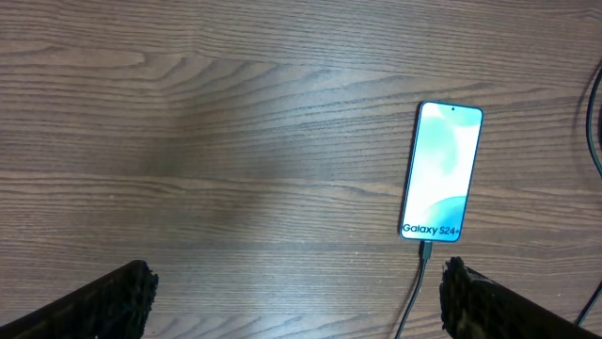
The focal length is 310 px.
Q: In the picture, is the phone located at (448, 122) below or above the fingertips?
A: Above
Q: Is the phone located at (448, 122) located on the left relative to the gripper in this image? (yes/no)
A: No
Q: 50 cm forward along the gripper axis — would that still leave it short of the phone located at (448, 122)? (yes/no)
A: No
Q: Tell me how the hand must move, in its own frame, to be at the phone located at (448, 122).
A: Right: 16.2 cm, down: 2.9 cm and forward: 25.5 cm
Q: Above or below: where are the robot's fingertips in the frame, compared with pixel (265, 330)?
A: Above
